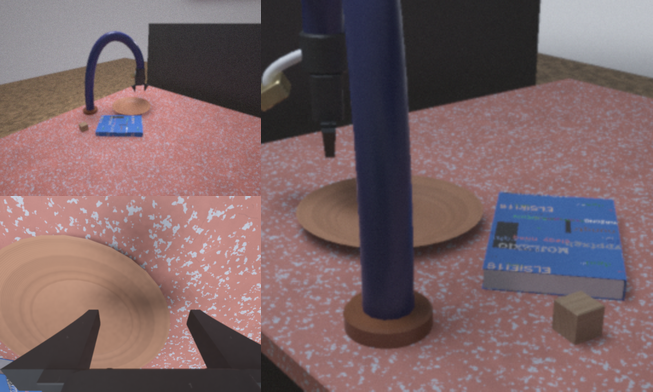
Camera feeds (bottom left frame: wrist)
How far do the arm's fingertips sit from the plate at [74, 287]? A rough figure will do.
approx 4 in
